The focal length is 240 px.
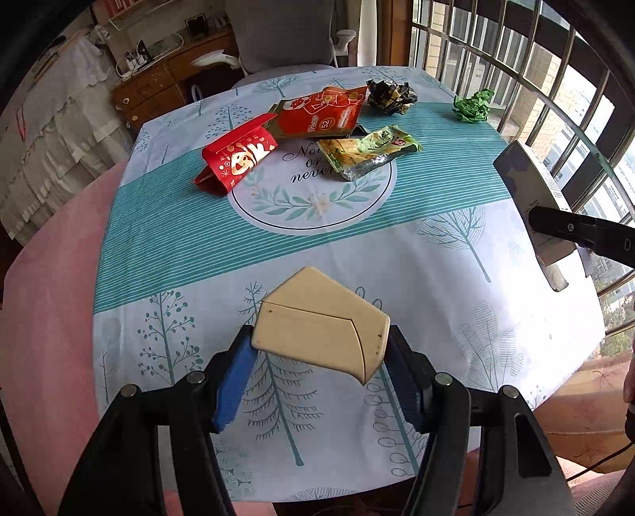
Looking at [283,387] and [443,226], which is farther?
[443,226]

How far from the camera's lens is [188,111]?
1.252ft

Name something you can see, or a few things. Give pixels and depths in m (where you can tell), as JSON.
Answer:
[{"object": "beige box", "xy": [317, 329], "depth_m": 0.100}, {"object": "crumpled green paper", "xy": [471, 107], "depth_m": 0.262}, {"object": "green cracker packet", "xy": [368, 152], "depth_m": 0.249}, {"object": "red snack bag", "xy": [321, 115], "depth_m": 0.255}, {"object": "red envelope box", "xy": [239, 158], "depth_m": 0.249}, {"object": "pink cover", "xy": [48, 278]}]

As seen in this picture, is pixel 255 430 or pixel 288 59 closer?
pixel 255 430

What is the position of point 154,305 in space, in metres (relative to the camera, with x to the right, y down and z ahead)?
(-0.169, 0.038, 0.214)

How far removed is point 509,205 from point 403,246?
0.550 ft

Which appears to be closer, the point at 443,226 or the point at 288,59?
the point at 443,226

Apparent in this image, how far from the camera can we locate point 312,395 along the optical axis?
0.171 meters

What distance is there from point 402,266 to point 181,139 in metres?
0.399

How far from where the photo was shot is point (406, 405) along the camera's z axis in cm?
7.0

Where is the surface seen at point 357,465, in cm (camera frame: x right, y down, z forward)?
(3.2, 15.4, 14.3)

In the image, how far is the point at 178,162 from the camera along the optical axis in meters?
0.305

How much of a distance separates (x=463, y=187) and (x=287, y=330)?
0.260 m

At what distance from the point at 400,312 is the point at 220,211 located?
0.696 feet

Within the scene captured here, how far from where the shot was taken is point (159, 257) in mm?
238

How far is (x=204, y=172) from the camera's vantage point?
250 millimetres

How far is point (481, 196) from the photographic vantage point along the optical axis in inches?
9.10

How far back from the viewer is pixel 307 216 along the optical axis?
237mm
